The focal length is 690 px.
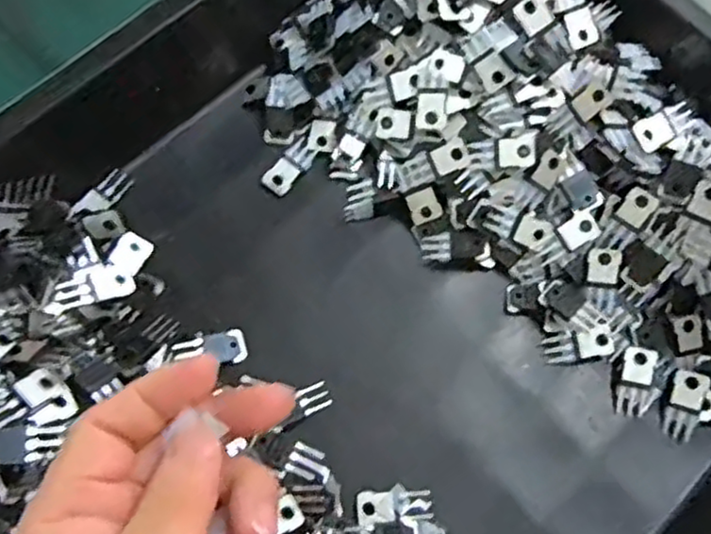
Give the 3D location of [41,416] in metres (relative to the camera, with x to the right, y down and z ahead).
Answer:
(-0.139, 0.066, 0.307)

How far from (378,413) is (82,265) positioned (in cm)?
16.8

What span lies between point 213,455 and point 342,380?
0.124 m

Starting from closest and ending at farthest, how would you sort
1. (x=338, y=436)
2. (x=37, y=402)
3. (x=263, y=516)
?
(x=263, y=516)
(x=37, y=402)
(x=338, y=436)

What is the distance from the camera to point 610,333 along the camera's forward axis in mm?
349

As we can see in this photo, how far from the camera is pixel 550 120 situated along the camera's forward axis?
1.163 ft

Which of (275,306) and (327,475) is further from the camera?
(275,306)

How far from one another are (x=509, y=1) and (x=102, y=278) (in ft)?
0.823

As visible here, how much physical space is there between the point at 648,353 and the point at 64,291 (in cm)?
29.6

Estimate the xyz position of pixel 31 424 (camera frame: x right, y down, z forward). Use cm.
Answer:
(-13.9, 6.8, 29.9)

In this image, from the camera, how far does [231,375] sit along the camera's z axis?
0.345m

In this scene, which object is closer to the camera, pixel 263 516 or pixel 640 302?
pixel 263 516

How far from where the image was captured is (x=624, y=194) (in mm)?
350

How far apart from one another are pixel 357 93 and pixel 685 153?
172 millimetres

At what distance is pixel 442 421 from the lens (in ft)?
1.124

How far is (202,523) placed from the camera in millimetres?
213

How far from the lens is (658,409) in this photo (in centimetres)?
34.1

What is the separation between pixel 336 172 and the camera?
386 mm

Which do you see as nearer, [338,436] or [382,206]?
[338,436]

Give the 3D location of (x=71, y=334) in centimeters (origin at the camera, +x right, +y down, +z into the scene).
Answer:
(-13.4, 3.2, 32.9)

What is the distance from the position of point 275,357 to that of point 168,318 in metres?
0.057

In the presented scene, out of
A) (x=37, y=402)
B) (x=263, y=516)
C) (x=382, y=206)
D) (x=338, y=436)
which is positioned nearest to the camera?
(x=263, y=516)

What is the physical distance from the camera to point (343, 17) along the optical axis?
388 millimetres
